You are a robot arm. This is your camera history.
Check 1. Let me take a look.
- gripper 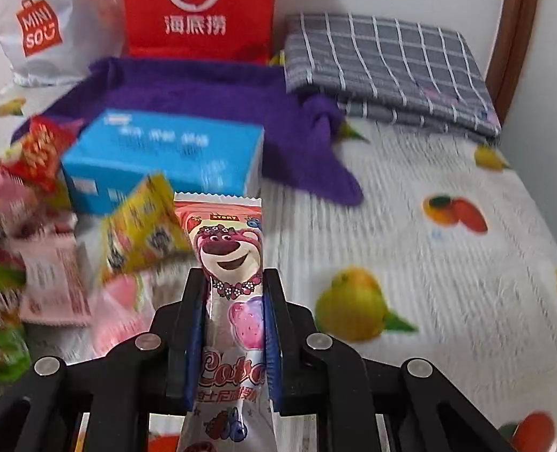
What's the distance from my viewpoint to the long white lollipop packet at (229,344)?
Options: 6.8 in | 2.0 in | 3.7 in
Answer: 3.7 in
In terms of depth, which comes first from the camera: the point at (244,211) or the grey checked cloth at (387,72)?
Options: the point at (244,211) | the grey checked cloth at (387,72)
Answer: the point at (244,211)
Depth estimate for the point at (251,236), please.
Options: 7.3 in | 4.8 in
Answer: 4.8 in
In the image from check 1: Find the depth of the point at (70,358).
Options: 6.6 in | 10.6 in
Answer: 6.6 in
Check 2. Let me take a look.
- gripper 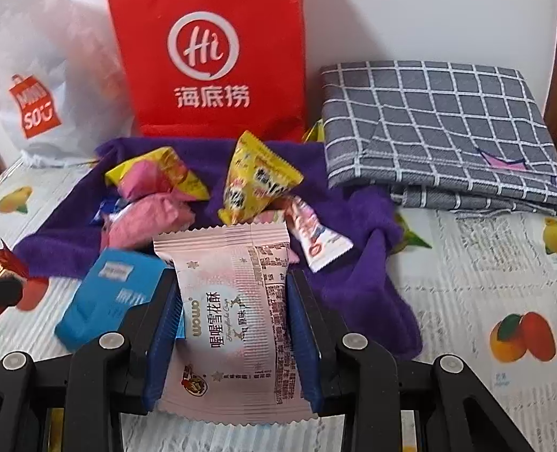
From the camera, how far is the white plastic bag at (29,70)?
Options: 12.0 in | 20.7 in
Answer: 12.0 in
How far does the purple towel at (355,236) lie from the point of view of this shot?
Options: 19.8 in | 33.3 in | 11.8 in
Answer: 11.8 in
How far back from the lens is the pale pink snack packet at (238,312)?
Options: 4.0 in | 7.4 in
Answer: 4.0 in
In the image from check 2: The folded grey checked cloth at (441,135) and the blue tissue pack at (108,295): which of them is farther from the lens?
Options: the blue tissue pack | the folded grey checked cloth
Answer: the folded grey checked cloth
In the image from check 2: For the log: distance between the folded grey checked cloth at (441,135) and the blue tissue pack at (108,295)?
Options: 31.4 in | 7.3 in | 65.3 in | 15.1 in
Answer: 15.1 in
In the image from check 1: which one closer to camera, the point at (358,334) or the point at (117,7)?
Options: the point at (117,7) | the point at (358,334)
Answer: the point at (358,334)
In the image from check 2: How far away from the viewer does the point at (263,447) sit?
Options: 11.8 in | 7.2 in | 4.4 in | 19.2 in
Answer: 7.2 in
